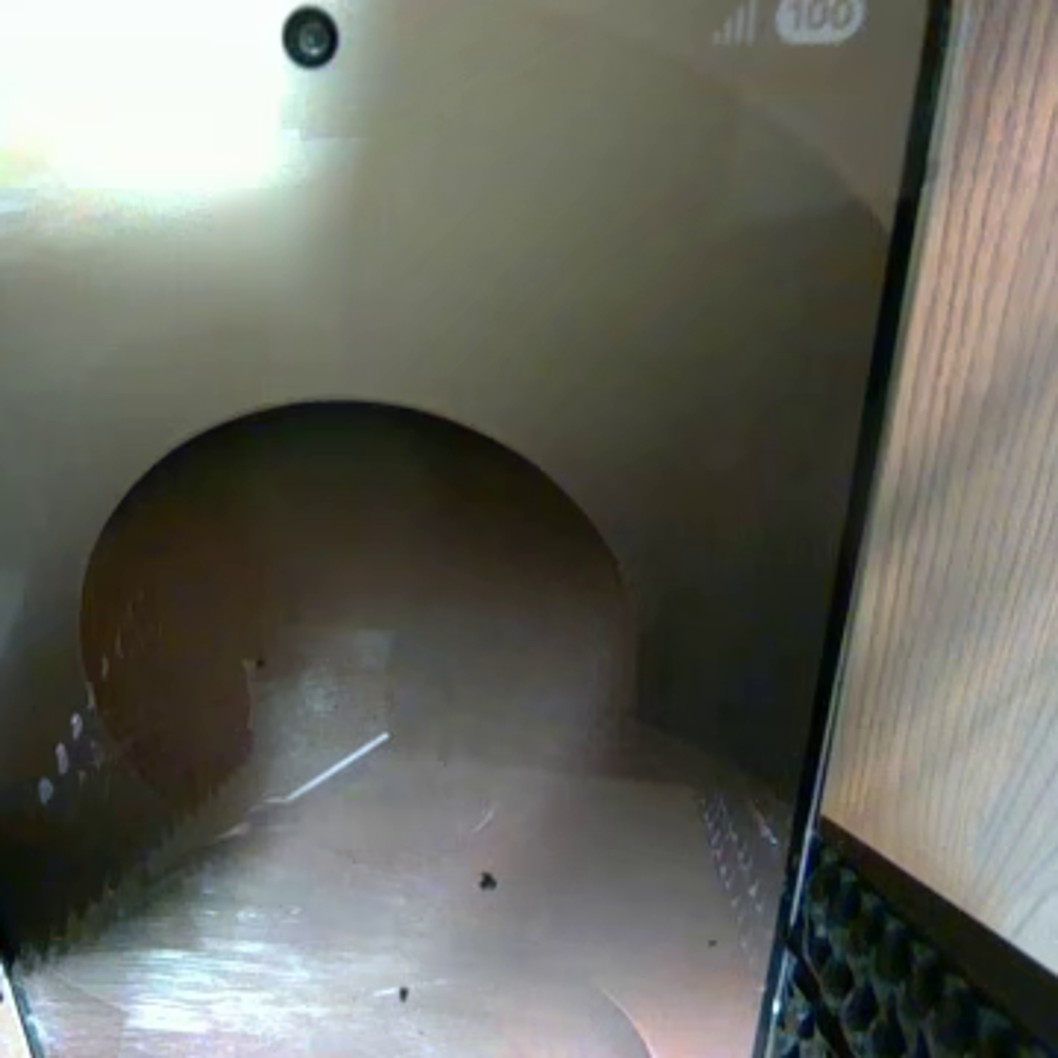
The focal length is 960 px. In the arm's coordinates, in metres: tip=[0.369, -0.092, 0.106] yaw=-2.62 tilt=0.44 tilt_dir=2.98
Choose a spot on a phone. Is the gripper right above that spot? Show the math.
Phone: pixel (357, 307)
Where the gripper would land: (392, 857)
Error right in the picture ≈ 0.004 m
Error up in the picture ≈ 0.051 m
Picture right, in the arm's axes = (cos(yaw), sin(yaw)) = (cos(-2.62), sin(-2.62)) = (-0.867, -0.498)
Picture up, in the arm's axes = (-sin(yaw), cos(yaw)) = (0.498, -0.867)
Move = error right · picture right + error up · picture up = 0.004 · (-0.867, -0.498) + 0.051 · (0.498, -0.867) = (0.022, -0.046) m
Target = tip + move = (0.369, -0.092) + (0.022, -0.046) = (0.391, -0.138) m
Length of the move = √(0.022² + (-0.046)²) = 0.051 m
Lined up (within 0.02 m)? 0.051 ≥ 0.02, so no
